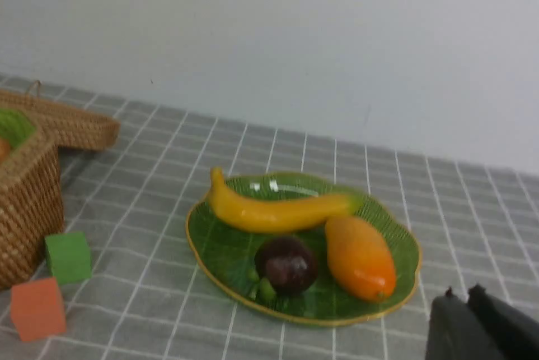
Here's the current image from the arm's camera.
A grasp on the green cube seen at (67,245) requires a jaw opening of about 0.04 meters.
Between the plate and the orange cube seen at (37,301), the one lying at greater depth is the plate.
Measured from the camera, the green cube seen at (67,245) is 0.51 meters away.
